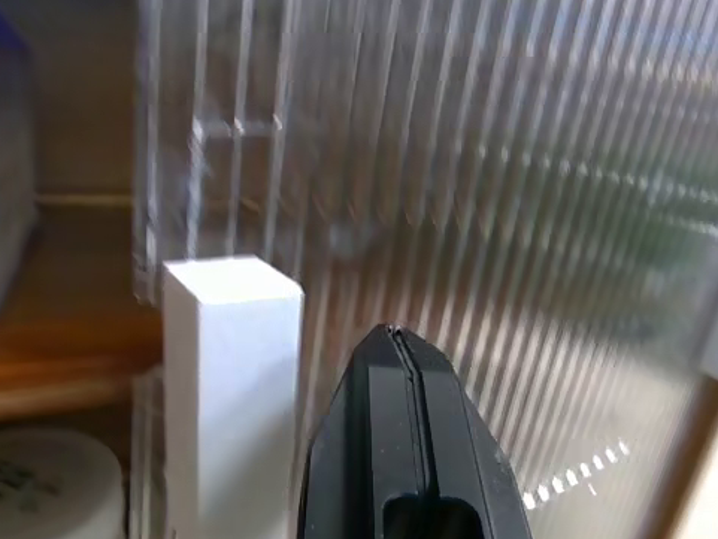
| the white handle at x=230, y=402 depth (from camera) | 86 millimetres |
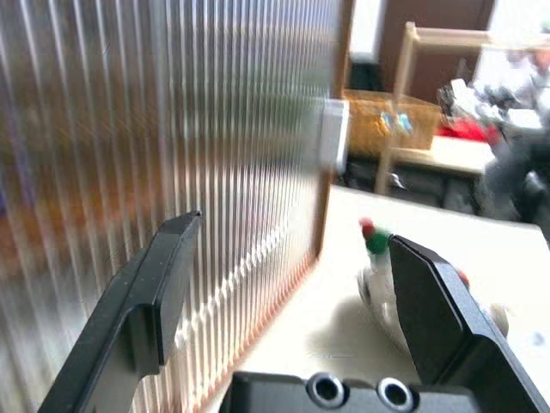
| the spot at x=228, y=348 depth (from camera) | 250 millimetres |
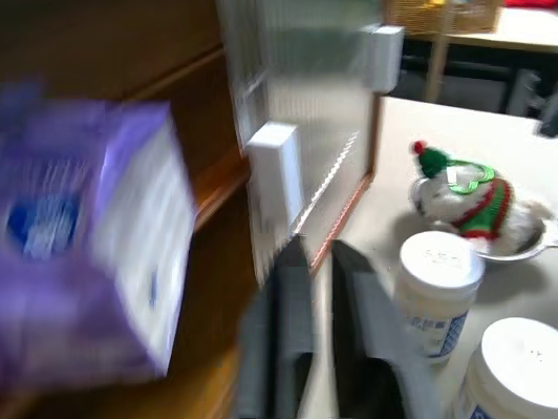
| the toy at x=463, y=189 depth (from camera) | 408 millimetres |
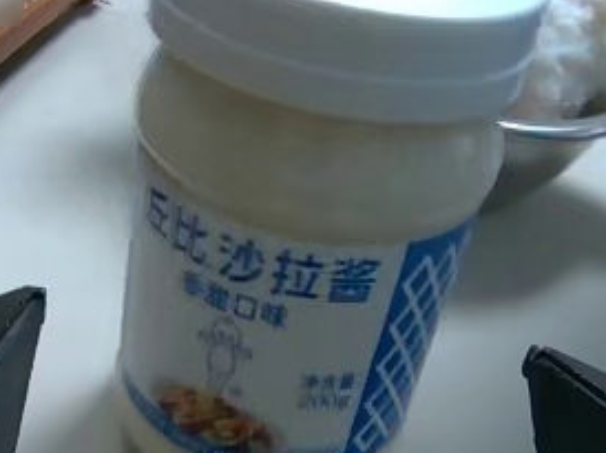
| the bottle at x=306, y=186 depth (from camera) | 140 millimetres |
